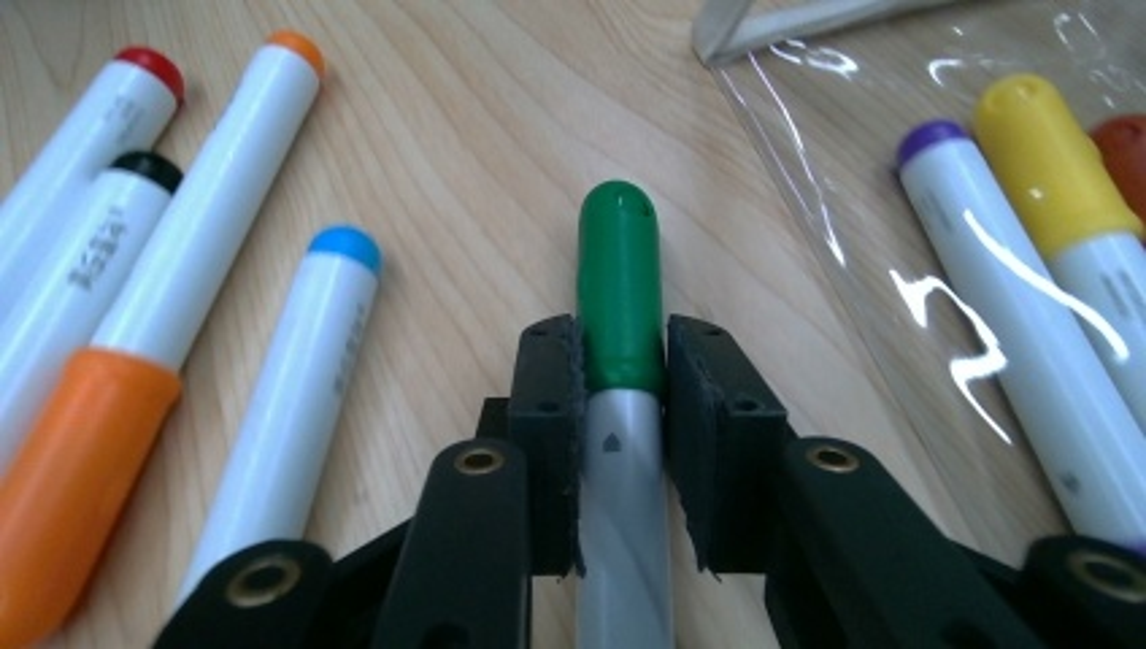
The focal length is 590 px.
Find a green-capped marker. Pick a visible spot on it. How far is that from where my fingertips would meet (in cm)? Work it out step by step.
Where the fingertips would meet: at (618, 359), depth ≈ 11.2 cm
Green-capped marker: at (617, 290), depth ≈ 9.4 cm
Ahead = object depth − fingertip depth = 9.4 − 11.2 = -1.8 cm
Right of the fingertips ≈ -0.2 cm
Down from the fingertips ≈ -1.2 cm
Distance = √(ahead² + right² + down²) = √((-1.8)² + (-0.2)² + (-1.2)²) = 2.2 cm
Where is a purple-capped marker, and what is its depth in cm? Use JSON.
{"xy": [1028, 352], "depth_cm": 10.9}
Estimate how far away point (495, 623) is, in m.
0.047
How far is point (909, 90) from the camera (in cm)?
15.1
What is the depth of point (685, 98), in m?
0.150
